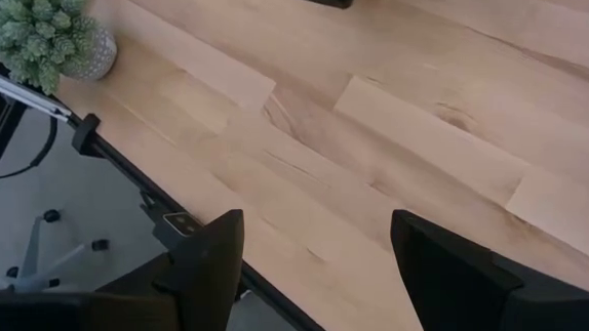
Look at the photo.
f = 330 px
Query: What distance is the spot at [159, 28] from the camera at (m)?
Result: 0.483 m
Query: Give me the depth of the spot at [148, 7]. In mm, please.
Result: 498 mm
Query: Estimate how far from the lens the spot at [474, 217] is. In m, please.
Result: 0.306 m
